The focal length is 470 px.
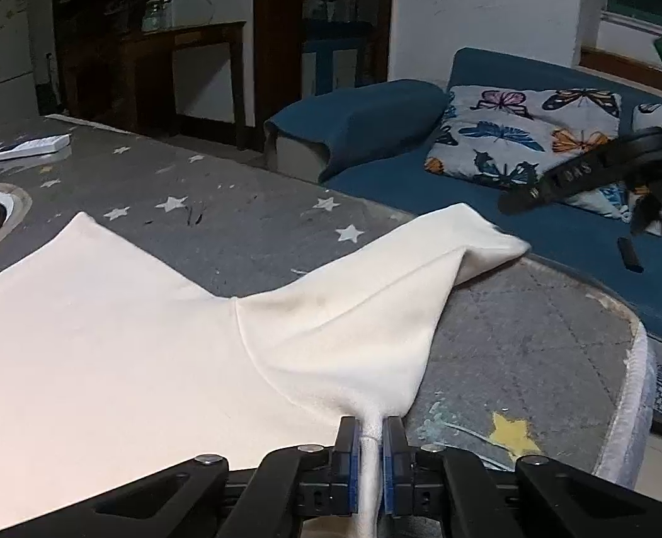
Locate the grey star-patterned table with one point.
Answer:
[241,230]

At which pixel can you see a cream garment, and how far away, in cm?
(72, 337), 22.5 cm

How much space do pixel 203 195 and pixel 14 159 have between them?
0.433m

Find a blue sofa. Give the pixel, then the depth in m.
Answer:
(587, 249), 0.986 m

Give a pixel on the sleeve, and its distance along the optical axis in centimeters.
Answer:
[405, 286], 23.8 centimeters

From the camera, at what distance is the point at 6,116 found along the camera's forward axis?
3.363 m

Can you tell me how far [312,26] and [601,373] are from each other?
3.162 meters

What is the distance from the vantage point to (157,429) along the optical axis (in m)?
0.176

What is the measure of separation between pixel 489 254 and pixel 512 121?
4.063 ft

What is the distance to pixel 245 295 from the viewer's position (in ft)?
0.894

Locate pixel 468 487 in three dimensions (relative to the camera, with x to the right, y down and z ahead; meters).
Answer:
(0.026, 0.042, 0.081)

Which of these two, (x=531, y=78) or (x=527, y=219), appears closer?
(x=527, y=219)

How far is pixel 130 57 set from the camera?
185.1 centimetres

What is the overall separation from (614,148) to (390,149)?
1204mm

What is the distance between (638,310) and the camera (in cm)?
81.8

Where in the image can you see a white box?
[31,147]

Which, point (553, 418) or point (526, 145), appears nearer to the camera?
point (553, 418)

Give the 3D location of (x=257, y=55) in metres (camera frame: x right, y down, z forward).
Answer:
(-0.412, -1.155, 2.329)

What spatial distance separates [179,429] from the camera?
176 mm

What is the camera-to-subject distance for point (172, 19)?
8.158 ft

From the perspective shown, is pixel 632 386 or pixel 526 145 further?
pixel 526 145

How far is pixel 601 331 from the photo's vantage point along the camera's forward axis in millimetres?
239
